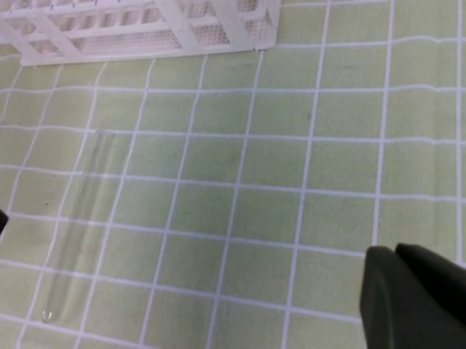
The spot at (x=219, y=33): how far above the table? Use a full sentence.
The spot at (x=219, y=33) is 0.017m above the table.

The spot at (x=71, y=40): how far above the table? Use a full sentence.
Relative to the table, the height of the spot at (x=71, y=40) is 0.023m.

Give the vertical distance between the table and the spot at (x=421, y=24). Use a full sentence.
Measured up from the table, the spot at (x=421, y=24) is at 0.000m.

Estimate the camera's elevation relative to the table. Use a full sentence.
The lens's height over the table is 0.283m.

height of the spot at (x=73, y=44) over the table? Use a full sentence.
The spot at (x=73, y=44) is 0.020m above the table.

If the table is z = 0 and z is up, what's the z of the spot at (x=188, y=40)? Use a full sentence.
Measured up from the table, the spot at (x=188, y=40) is at 0.019m.

